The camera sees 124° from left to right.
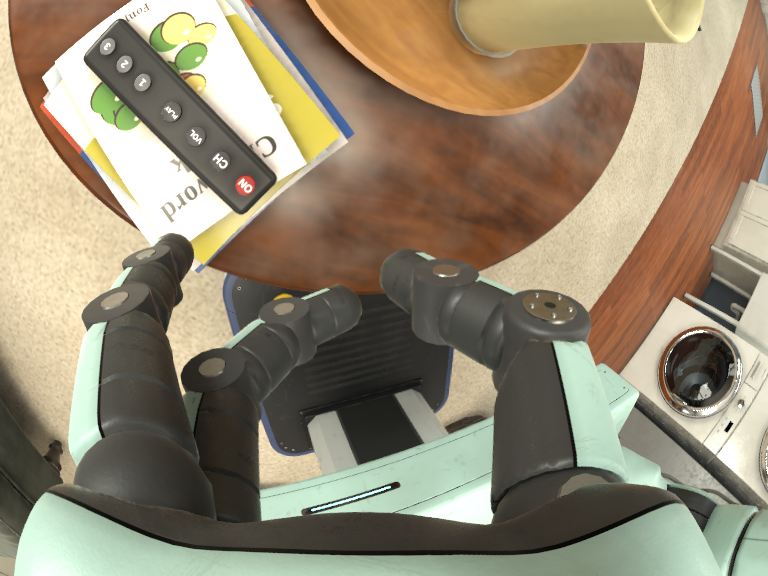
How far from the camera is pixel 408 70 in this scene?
0.282 meters

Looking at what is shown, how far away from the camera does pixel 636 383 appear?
6.104ft

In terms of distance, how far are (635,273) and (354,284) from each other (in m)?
1.794

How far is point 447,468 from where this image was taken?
12.34 inches

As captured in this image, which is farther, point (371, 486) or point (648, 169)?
point (648, 169)

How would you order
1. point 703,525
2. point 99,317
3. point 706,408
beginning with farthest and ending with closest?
point 706,408
point 703,525
point 99,317

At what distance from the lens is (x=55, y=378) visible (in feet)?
2.349

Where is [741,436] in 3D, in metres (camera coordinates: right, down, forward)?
(2.049, 0.851, 1.166)

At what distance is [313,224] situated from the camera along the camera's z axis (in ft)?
1.125

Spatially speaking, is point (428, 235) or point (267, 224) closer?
point (267, 224)

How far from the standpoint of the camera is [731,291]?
2095 millimetres

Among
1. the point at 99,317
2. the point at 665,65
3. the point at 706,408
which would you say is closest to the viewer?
the point at 99,317

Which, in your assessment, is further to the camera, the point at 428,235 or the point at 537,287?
the point at 537,287

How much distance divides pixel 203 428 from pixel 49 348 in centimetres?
108.8

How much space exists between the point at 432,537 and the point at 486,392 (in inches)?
60.06

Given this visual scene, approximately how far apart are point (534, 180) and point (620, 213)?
1229 mm

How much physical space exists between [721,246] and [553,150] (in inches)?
116.64

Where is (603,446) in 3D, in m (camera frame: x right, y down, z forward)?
(0.041, 0.029, 0.053)

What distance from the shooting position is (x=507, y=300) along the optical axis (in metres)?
0.102

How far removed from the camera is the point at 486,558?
26 mm

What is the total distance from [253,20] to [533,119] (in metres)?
0.333

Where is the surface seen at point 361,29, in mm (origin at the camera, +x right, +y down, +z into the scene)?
(-20, -229, 257)

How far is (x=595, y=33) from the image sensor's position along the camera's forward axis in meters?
0.177
